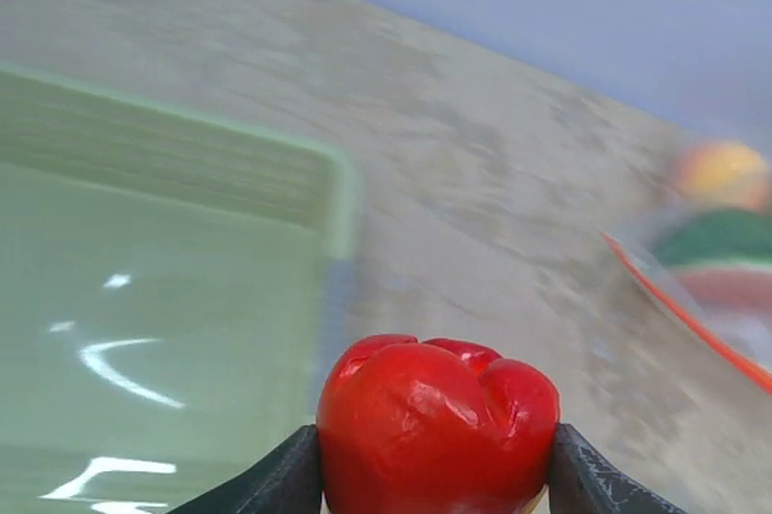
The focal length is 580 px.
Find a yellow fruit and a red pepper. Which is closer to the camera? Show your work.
Yellow fruit: pixel (721, 173), depth: about 45.3 cm
Red pepper: pixel (436, 427), depth: about 12.0 cm
Depths: 12.0 < 45.3
Closer to the camera: red pepper
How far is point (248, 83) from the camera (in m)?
0.389
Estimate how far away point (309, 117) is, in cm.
39.9
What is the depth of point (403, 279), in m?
0.393
